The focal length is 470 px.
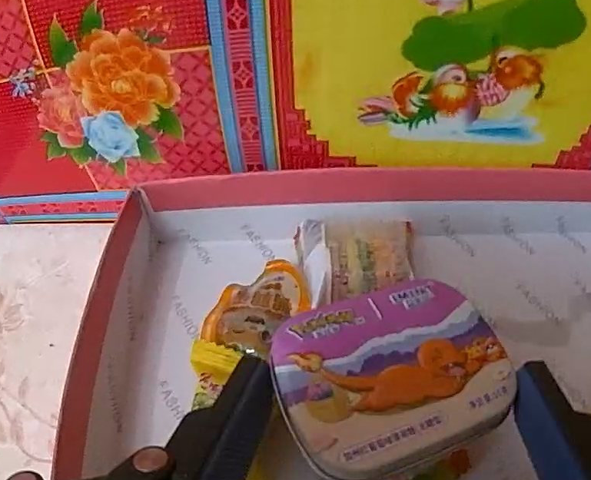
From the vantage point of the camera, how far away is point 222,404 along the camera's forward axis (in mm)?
99

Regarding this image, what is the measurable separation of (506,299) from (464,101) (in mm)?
75

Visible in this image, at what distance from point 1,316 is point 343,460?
0.160 m

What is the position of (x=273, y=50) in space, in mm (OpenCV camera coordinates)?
(-9, -60, 141)

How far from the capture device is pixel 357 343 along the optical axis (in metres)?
0.116

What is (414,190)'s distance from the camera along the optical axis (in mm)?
175

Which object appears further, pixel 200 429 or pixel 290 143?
pixel 290 143

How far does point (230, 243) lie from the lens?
188mm

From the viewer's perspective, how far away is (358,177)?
17.2 cm

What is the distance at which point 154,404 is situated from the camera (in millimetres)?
148

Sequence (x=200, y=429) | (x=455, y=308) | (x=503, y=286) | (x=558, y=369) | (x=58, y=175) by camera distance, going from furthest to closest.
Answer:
(x=58, y=175) → (x=503, y=286) → (x=558, y=369) → (x=455, y=308) → (x=200, y=429)

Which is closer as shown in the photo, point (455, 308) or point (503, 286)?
point (455, 308)

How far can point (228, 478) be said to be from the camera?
0.087 m

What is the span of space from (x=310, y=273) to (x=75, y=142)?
10.9 centimetres

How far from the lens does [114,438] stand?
13.9cm

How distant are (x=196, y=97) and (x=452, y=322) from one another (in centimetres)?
11.1

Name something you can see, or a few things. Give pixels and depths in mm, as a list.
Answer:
- purple tin (393,376): 110 mm
- pink-rimmed box (103,303): 150 mm

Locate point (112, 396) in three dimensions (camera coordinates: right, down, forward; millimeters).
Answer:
(-63, 51, 144)
